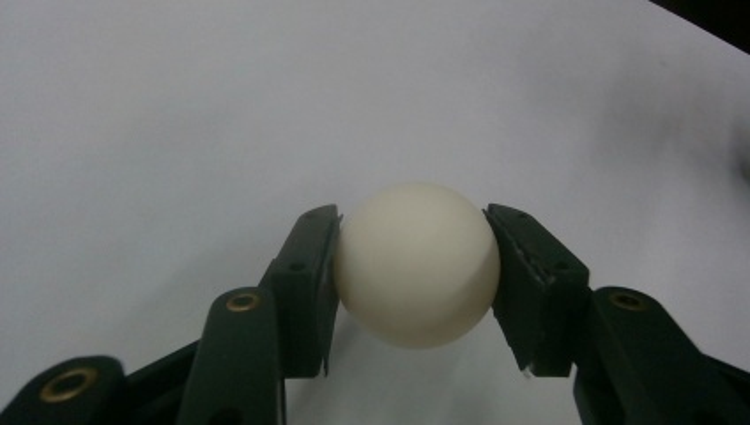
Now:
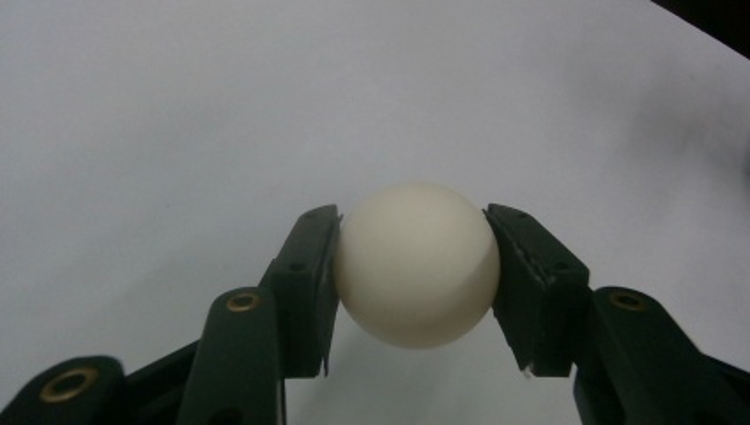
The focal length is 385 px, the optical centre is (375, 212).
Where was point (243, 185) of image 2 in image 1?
[83, 248]
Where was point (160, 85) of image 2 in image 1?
out of view
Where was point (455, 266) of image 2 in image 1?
moved
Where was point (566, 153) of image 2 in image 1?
[523, 165]
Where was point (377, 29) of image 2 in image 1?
[288, 28]
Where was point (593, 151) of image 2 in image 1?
[555, 160]
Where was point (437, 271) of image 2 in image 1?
moved
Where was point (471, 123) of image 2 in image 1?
[404, 137]
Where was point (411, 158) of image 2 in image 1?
[323, 189]
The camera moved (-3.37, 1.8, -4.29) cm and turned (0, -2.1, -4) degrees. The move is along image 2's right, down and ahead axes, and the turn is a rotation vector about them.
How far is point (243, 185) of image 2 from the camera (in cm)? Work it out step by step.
In image 1: (83, 248)
Lens distortion: small
Corrected for the turn = (83, 248) rotated by (0, 2.1, 4) degrees = (103, 228)
Parallax in x = 103 - 243 = -140 px
Pixels from centre = 103 - 375 = -272 px
Depth = (focal length × move right - pixels from centre × move ahead) / parallax = (385 × (-3.37) - (-272) × (-4.29)) / (-140) = (-1297.45 - 1166.88) / (-140) = -2464.33 / (-140) = 17.6 cm
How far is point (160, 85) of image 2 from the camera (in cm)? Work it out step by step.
In image 1: out of view, so can't triangulate
Estimated depth ≈ 19.1 cm
